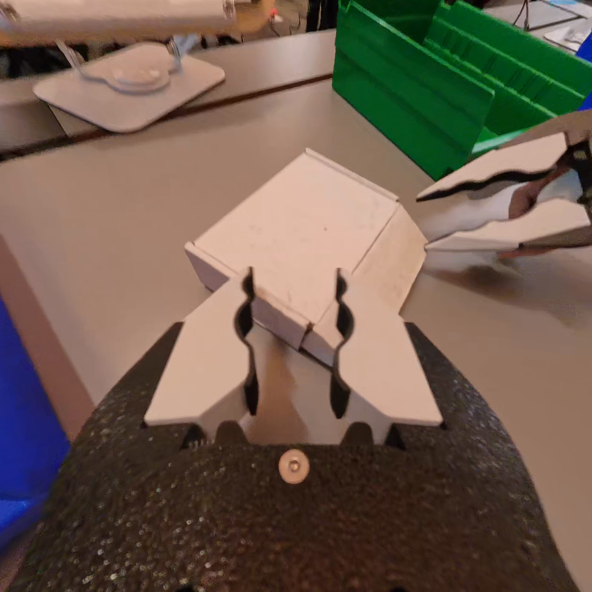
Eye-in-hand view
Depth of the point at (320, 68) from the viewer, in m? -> 0.457 m
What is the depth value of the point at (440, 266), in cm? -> 26.2 cm
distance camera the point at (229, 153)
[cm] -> 31.5 cm
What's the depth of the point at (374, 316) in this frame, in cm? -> 9.7 cm
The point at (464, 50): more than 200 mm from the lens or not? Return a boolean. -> true
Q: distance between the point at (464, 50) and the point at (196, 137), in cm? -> 44.8 cm
